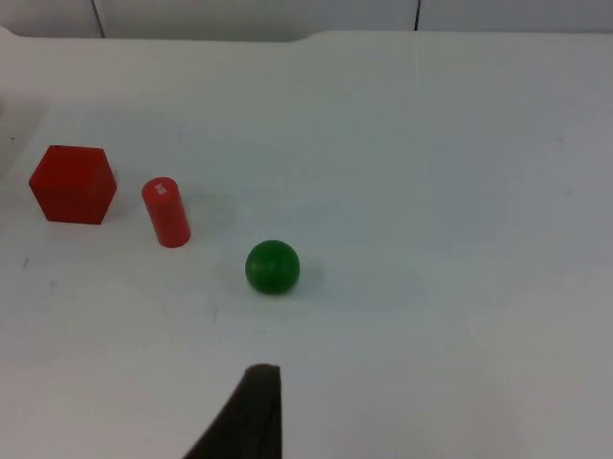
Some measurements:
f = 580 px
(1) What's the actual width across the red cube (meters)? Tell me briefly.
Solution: That'd be about 0.074 meters.
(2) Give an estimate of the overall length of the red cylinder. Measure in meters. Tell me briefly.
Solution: I'd put the red cylinder at 0.064 meters.
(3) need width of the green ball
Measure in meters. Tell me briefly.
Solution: Around 0.042 meters across.
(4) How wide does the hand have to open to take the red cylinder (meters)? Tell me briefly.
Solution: It measures about 0.028 meters.
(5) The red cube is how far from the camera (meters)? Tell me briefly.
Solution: That's 0.490 meters.
